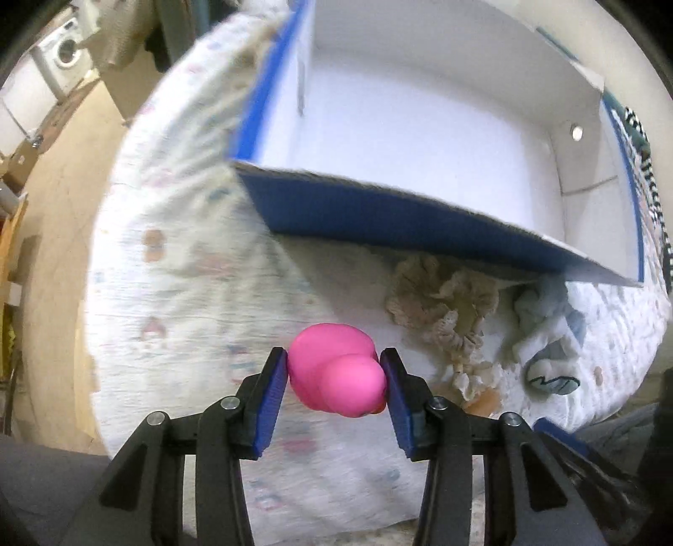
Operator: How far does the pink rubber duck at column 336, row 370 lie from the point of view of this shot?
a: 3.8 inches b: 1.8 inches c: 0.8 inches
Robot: a
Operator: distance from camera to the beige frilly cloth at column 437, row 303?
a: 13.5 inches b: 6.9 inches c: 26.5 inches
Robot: b
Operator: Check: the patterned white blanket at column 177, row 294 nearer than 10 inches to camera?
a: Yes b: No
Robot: a
